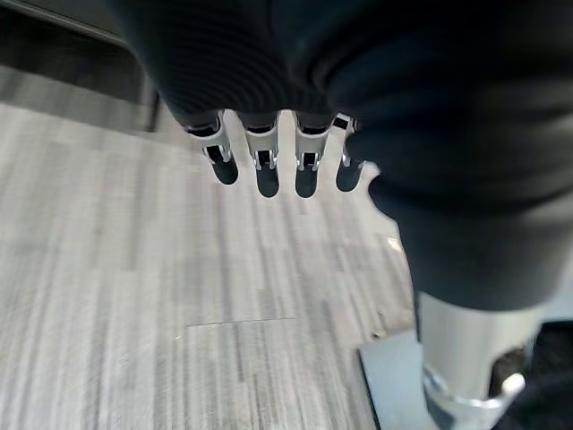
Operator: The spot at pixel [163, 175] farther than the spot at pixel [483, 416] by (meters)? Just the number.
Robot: 0.662
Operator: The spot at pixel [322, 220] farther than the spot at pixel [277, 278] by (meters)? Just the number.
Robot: 0.220
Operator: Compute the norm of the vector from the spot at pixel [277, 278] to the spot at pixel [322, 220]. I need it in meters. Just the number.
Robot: 0.312
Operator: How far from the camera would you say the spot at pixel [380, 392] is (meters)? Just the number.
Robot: 0.645
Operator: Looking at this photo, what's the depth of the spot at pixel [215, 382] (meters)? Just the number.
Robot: 0.566
